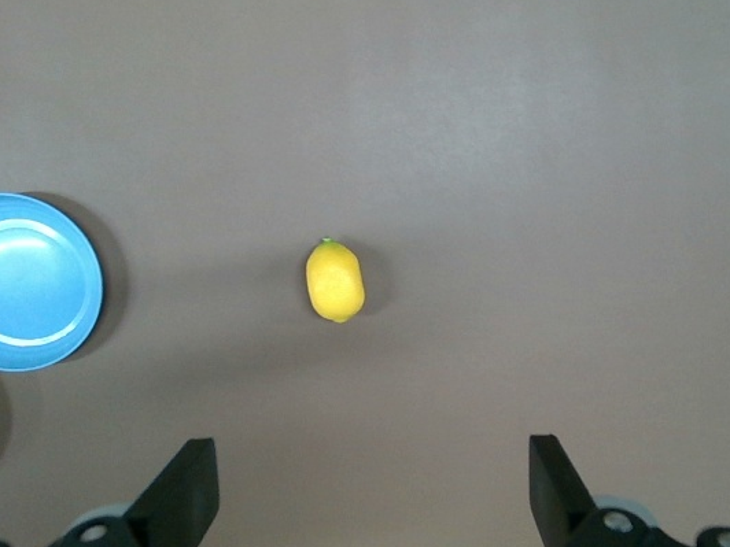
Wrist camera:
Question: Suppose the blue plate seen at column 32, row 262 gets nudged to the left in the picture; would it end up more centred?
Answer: no

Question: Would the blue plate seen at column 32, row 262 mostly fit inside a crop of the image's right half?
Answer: no

